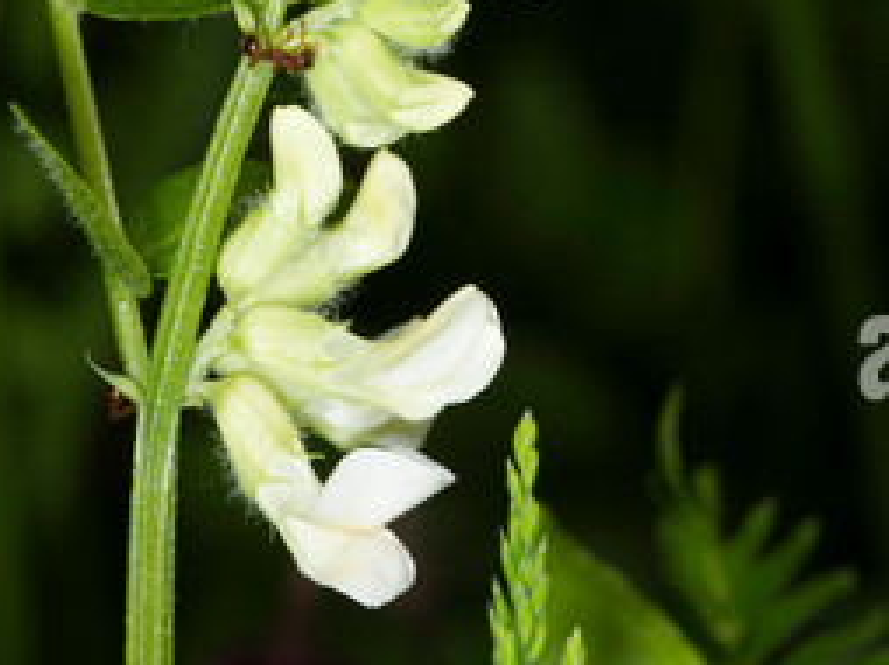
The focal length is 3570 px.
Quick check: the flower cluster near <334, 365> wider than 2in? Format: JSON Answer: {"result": false}
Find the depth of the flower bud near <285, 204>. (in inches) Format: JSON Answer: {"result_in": 9.7}
